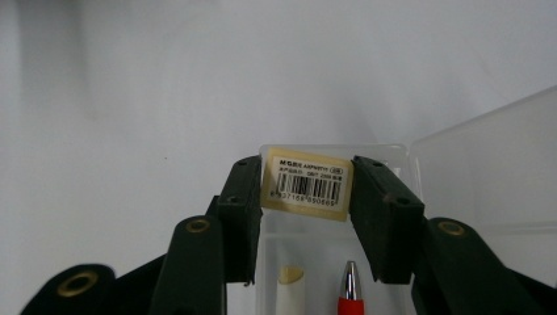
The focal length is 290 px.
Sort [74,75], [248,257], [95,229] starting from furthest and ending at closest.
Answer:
[74,75] → [95,229] → [248,257]

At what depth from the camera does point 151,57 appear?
0.594ft

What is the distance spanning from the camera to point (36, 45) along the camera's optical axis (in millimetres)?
185

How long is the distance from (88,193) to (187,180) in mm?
54

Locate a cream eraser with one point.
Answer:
(305, 181)

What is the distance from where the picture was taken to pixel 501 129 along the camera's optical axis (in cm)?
12.8

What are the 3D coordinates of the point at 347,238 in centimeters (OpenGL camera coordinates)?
(3.5, -4.1, -14.5)

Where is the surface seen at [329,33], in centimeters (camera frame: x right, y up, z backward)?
(3.3, 8.0, -18.5)

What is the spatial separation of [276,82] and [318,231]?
9.1 cm

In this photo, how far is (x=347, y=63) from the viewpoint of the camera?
0.177m

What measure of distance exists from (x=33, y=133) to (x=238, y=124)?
12.1 centimetres

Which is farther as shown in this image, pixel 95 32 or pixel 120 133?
pixel 95 32

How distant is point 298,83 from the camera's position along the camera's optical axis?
0.173 m

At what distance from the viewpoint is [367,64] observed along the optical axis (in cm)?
17.7

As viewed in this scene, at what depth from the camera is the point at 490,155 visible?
0.424 ft

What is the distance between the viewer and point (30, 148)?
16.3cm

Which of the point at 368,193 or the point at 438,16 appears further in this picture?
the point at 438,16

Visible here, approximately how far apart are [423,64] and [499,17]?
0.066m
